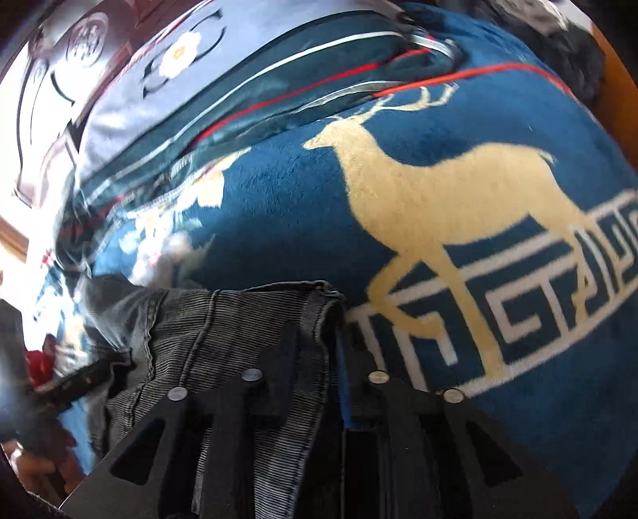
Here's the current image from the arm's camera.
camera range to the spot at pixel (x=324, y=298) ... 5 inches
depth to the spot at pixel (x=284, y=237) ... 6 inches
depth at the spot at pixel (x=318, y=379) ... 4 inches
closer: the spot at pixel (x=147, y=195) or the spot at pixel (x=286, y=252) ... the spot at pixel (x=286, y=252)
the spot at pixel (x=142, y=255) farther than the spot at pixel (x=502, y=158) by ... 5 inches
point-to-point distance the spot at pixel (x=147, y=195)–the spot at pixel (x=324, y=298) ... 12 inches
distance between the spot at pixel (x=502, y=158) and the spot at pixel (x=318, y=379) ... 7 inches
